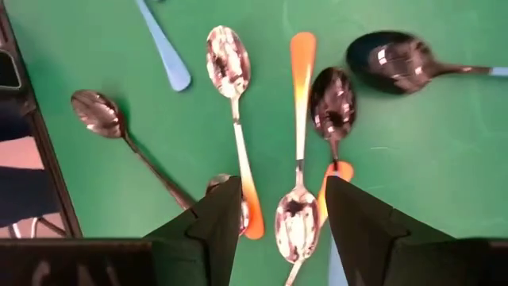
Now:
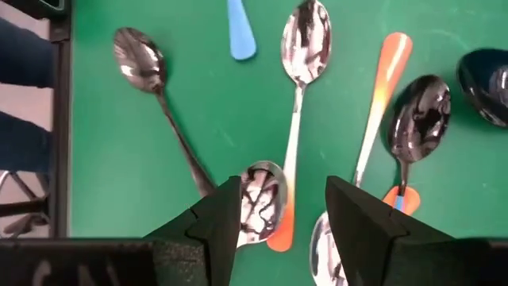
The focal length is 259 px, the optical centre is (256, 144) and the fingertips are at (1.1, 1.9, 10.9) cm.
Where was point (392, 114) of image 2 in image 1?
[311, 106]
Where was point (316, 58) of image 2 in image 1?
[238, 78]
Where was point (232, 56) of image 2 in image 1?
[173, 90]
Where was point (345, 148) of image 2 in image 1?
[284, 142]
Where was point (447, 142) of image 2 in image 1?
[362, 115]
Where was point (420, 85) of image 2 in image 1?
[324, 78]
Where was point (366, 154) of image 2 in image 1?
[301, 144]
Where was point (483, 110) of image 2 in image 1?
[375, 85]
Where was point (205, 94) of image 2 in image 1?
[162, 127]
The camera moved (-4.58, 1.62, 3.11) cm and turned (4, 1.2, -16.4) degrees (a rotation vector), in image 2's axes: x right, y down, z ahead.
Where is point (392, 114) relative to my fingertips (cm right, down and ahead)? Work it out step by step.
Match in image 1: (311, 106)
Lens distortion: small
Corrected for the turn = (311, 106) rotated by (-4, -1.2, 16.4) degrees = (311, 140)
Disparity in x = 311 - 392 = -81 px
Pixels from centre = 311 - 256 = 55 px
Depth = (focal length × move right - pixels from centre × move ahead) / disparity = (259 × (-4.58) - 55 × 3.11) / (-81) = (-1186.22 - 171.05) / (-81) = -1357.27 / (-81) = 16.8 cm
Right of the camera = (x - centre x) × depth / focal length = (392 - 256) × 16.8 / 259 = 8.8 cm
Down from the camera = (y - centre y) × depth / focal length = (114 - 144) × 16.8 / 259 = -1.9 cm
From the fingertips = (right, down, depth) - fingertips = (8.8, -1.9, 16.8) - (1.1, 1.9, 10.9) = (7.7, -3.8, 5.9) cm
If I closed now, would that point be between the fingertips? no
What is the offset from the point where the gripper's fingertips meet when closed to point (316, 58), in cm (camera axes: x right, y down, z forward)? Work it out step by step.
Match in image 1: (238, 78)
Lens distortion: small
Corrected for the turn = (238, 78) rotated by (-4, -1.2, 16.4) degrees = (249, 94)
Disparity in x = 249 - 316 = -67 px
Pixels from centre = 249 - 256 = -7 px
Depth = (focal length × move right - pixels from centre × move ahead) / disparity = (259 × (-4.58) - (-7) × 3.11) / (-67) = (-1186.22 - (-21.77)) / (-67) = -1164.45 / (-67) = 17.4 cm
Right of the camera = (x - centre x) × depth / focal length = (316 - 256) × 17.4 / 259 = 4.0 cm
Down from the camera = (y - centre y) × depth / focal length = (58 - 144) × 17.4 / 259 = -5.8 cm
From the fingertips = (right, down, depth) - fingertips = (4.0, -5.8, 17.4) - (1.1, 1.9, 10.9) = (2.9, -7.7, 6.5) cm
If I closed now, would that point be between the fingertips? no
